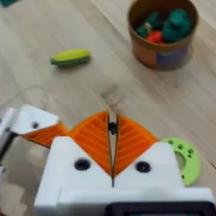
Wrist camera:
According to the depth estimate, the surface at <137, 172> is 12.7 centimetres from the camera.
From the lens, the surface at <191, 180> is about 38.7 centimetres away.
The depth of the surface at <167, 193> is 11.0 centimetres.
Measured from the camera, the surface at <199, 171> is 41.1 centimetres away.
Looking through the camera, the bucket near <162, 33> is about 44.6 centimetres away.
